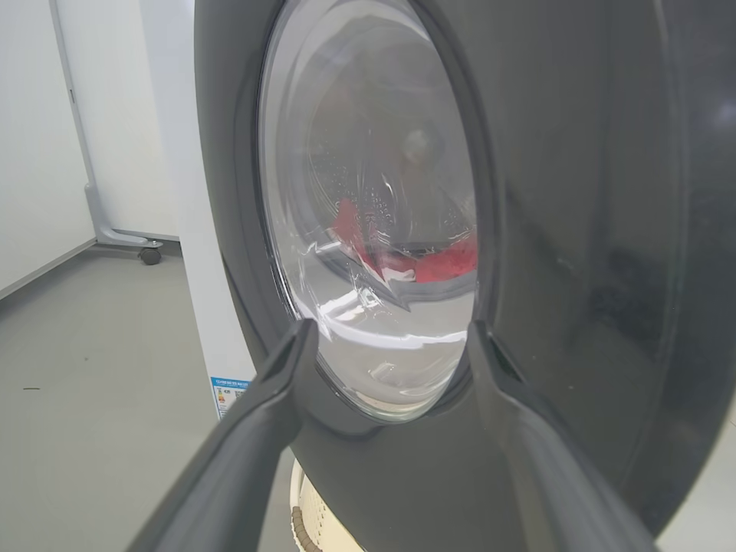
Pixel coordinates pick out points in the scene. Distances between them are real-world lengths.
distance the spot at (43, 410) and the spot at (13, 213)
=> approximately 512 millimetres
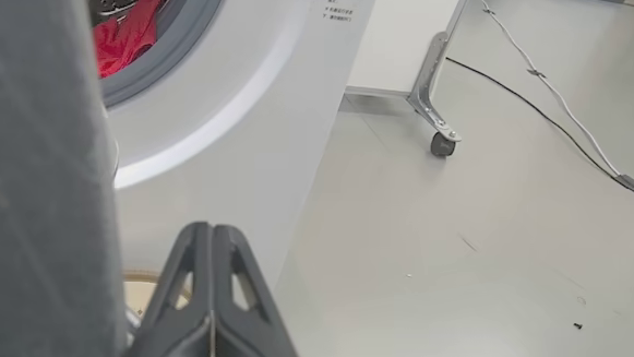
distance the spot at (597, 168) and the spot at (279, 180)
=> approximately 1211 millimetres
